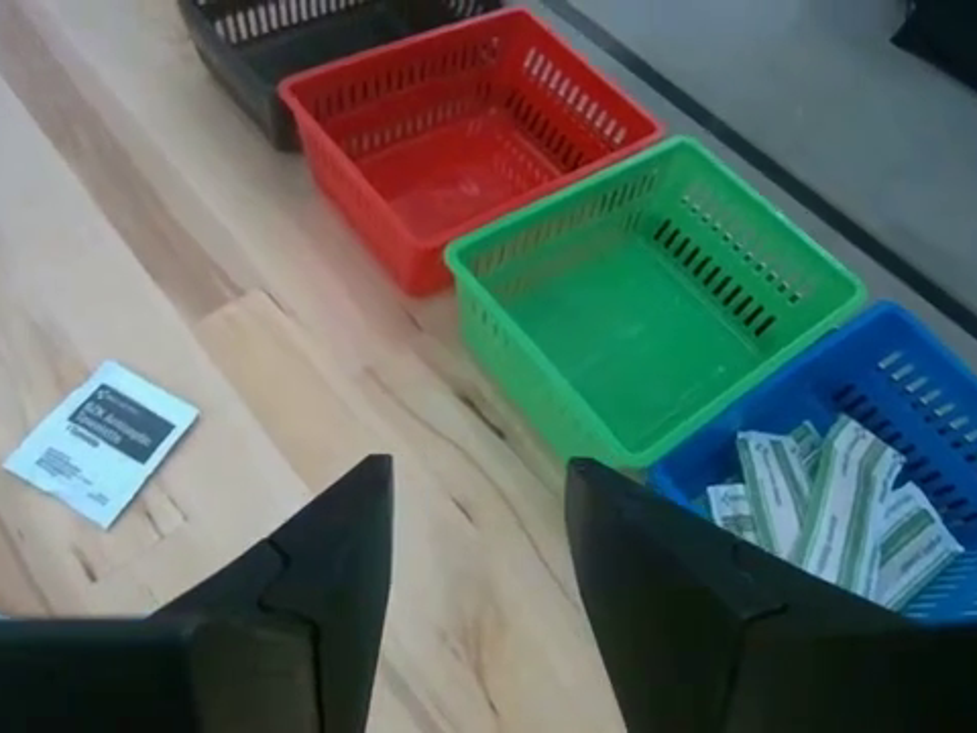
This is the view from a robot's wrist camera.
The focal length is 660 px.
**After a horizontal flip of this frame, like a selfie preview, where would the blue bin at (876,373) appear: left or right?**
left

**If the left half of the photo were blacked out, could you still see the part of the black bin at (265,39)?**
no

